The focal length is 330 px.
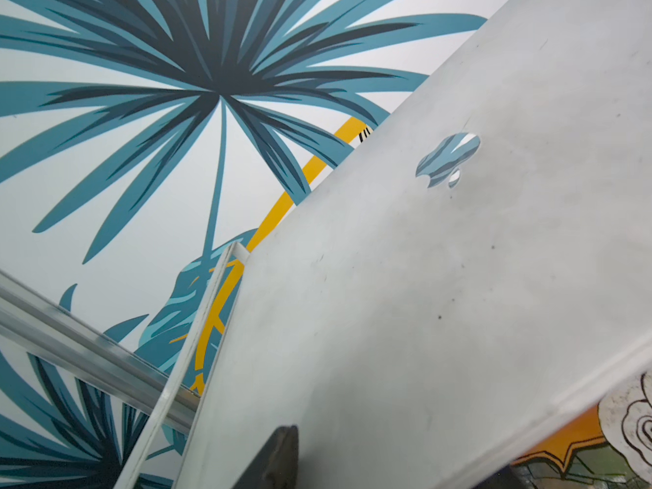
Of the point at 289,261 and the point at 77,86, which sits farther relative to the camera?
the point at 77,86

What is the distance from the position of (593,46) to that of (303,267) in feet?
0.567

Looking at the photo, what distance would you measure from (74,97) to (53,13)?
0.054m

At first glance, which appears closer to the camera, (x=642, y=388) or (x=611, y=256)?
(x=611, y=256)

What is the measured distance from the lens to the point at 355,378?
4.45 inches

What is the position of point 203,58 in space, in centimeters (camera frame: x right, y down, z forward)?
(-9.7, -14.3, 29.3)

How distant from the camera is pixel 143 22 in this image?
11.16 inches

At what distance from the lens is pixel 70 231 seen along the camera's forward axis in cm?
36.4

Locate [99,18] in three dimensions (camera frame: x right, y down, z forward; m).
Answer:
(-0.168, -0.160, 0.283)

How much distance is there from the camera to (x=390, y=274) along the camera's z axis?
136mm

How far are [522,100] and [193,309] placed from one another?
1.271ft

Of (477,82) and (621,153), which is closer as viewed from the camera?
(621,153)

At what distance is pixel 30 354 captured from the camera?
15.33 inches

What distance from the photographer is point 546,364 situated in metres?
0.069

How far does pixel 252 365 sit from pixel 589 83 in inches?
7.58

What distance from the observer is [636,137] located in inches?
3.36

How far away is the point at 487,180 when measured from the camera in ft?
0.410

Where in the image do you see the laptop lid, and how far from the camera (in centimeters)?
(542,275), 8.3 centimeters
